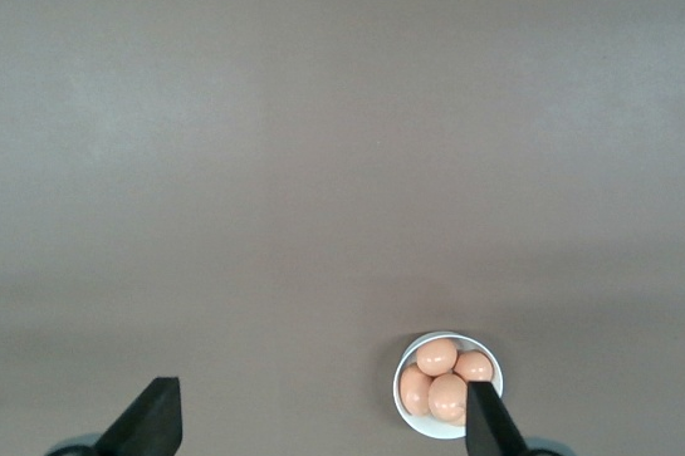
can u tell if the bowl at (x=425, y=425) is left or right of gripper From what I can see, right.
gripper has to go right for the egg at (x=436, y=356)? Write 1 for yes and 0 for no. 1
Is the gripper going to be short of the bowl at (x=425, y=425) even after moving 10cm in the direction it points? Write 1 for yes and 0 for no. 1
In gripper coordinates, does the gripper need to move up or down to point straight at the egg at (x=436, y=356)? You'd move down.
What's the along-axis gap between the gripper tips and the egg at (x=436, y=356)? The egg at (x=436, y=356): 34cm.
